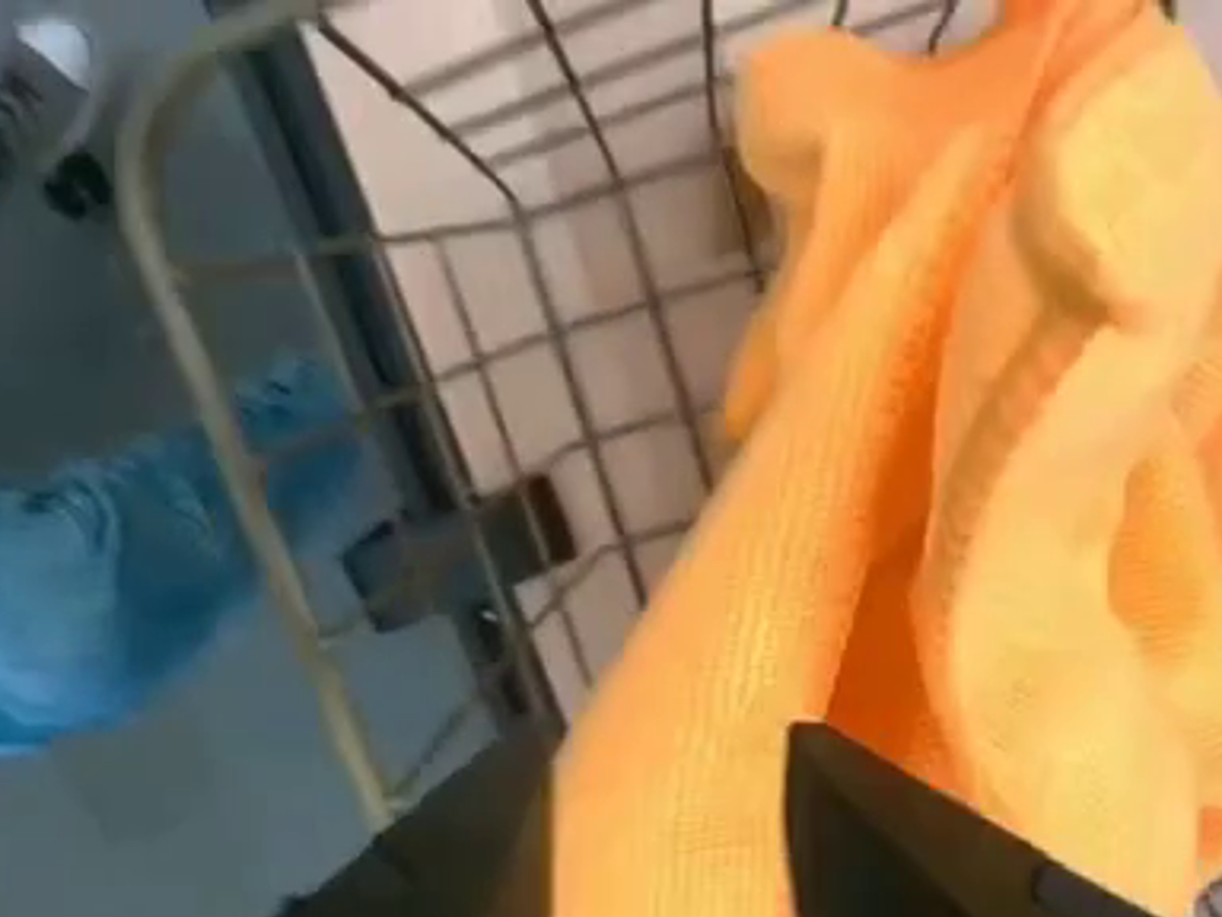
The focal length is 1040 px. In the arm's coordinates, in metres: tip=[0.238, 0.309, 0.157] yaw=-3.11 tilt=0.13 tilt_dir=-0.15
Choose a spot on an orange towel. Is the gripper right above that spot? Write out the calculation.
Orange towel: at (666, 794)
Where the gripper would land: (688, 613)
Offset right in the picture ≈ -0.002 m
Offset up in the picture ≈ -0.023 m
Picture right, in the arm's axes = (cos(yaw), sin(yaw)) = (cos(-3.11), sin(-3.11)) = (-1.000, -0.032)
Picture up, in the arm's axes = (-sin(yaw), cos(yaw)) = (0.032, -1.000)
Move = offset right × picture right + offset up × picture up = -0.002 × (-1.000, -0.032) + (-0.023) × (0.032, -1.000) = (0.001, 0.023) m
Target = tip + move = (0.238, 0.309) + (0.001, 0.023) = (0.239, 0.332) m
Distance to move = √(0.001² + 0.023²) = 0.023 m
Lined up (within 0.02 m)? 0.023 ≥ 0.02, so no
